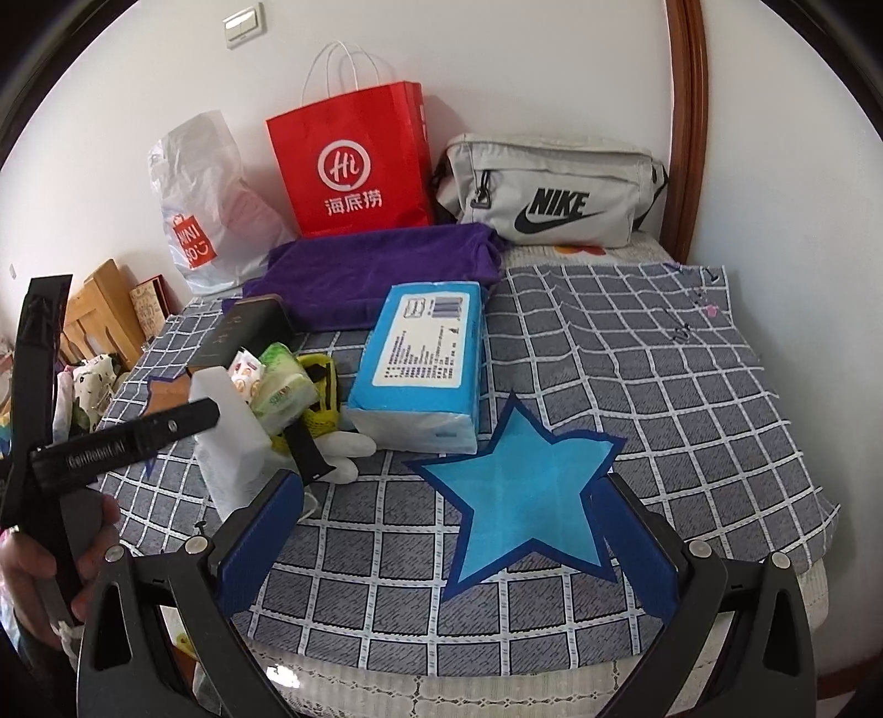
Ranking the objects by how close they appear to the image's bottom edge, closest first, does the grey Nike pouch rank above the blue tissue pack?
no
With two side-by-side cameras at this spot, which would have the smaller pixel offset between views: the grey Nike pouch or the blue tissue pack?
the grey Nike pouch
